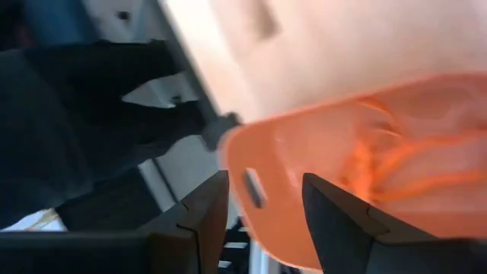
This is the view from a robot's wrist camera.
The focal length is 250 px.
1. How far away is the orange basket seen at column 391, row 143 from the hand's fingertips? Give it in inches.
3.8
